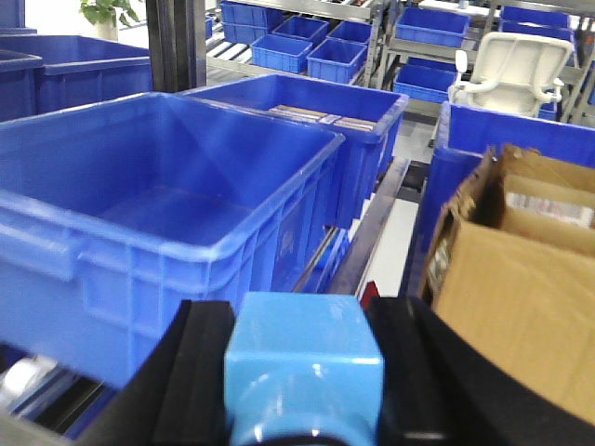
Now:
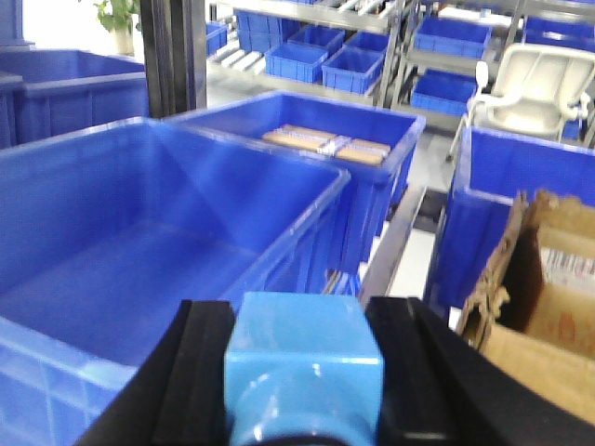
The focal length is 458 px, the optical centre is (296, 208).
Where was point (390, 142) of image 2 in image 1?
[376, 119]
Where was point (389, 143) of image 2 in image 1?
[375, 120]
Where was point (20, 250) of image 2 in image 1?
[60, 201]
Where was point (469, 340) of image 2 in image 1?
[445, 240]
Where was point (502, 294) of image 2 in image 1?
[470, 201]
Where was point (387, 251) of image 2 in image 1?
[376, 211]
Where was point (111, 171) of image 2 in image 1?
[131, 137]
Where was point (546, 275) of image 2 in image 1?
[508, 203]
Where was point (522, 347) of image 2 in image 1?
[484, 235]
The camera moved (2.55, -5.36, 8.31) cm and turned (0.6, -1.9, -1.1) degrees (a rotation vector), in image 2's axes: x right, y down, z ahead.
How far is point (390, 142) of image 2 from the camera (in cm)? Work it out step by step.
Match in image 1: (376, 119)
Lens distortion: small
Without the rotation = (376, 119) rotated by (-0.6, 1.9, 1.1) degrees = (393, 125)
Shift in y = 125 − 142 = -17 px
Pixels from centre = 125 − 208 = -83 px
Depth = (focal length × move down − pixels from centre × move ahead) / shift = (458 × (-5.36) − (-83) × 8.31) / (-17) = (-2454.88 − (-689.73)) / (-17) = -1765.15 / (-17) = 103.8 cm
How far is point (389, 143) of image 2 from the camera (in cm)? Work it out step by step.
Match in image 1: (375, 120)
Lens distortion: small
Without the rotation = (375, 120) rotated by (-0.6, 1.9, 1.1) degrees = (392, 126)
Shift in y = 126 − 143 = -17 px
Pixels from centre = 126 − 208 = -82 px
Depth = (focal length × move down − pixels from centre × move ahead) / shift = (458 × (-5.36) − (-82) × 8.31) / (-17) = (-2454.88 − (-681.42)) / (-17) = -1773.46 / (-17) = 104.3 cm
